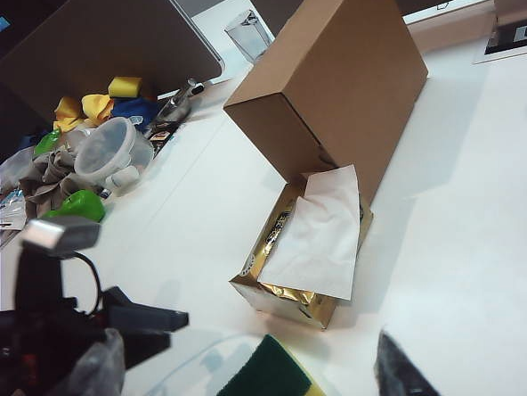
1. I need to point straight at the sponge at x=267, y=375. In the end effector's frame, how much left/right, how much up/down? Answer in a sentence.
To center the sponge at x=267, y=375 on the tool axis, the gripper moves 1.3 centimetres to the left and 24.1 centimetres down.
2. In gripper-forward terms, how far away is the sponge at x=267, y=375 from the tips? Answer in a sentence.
The fingertips would draw even with the sponge at x=267, y=375 after a forward move of 14.7 centimetres.
